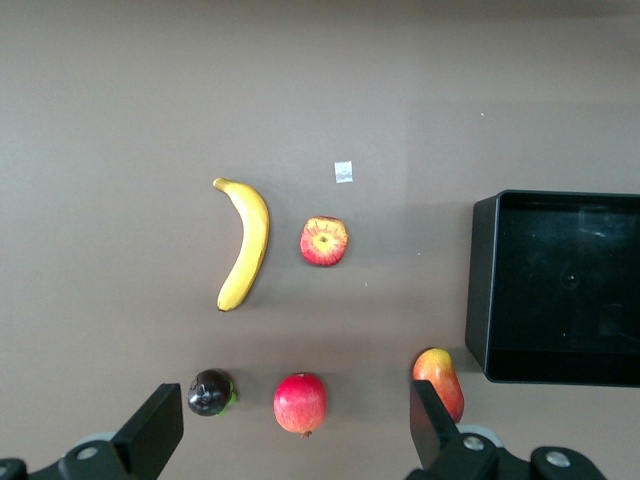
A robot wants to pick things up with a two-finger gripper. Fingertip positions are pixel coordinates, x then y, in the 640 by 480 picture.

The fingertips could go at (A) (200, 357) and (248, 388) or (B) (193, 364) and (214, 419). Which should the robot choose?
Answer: B

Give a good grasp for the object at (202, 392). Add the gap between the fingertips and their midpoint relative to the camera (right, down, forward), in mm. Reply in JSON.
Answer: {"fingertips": [[189, 374], [237, 405]], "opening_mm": 83, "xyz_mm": [-160, 212, 561]}

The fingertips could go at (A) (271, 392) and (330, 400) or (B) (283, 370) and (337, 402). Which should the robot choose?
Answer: A

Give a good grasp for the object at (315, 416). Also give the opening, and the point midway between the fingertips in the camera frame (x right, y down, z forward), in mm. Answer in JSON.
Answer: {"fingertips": [[268, 397], [331, 406]], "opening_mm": 90, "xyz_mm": [-32, 224, 548]}

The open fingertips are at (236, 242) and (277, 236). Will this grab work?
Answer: Yes

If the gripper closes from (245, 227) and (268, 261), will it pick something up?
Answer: No

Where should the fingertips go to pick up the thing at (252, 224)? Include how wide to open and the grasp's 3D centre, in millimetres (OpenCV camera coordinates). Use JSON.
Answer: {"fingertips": [[235, 245], [274, 245]], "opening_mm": 57, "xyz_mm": [-99, 2, 564]}

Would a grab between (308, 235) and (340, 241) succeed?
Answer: No

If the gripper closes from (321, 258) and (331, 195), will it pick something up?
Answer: No

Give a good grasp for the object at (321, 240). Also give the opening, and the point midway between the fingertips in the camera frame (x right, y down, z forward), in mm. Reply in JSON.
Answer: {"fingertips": [[294, 236], [353, 244]], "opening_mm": 82, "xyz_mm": [1, -5, 539]}

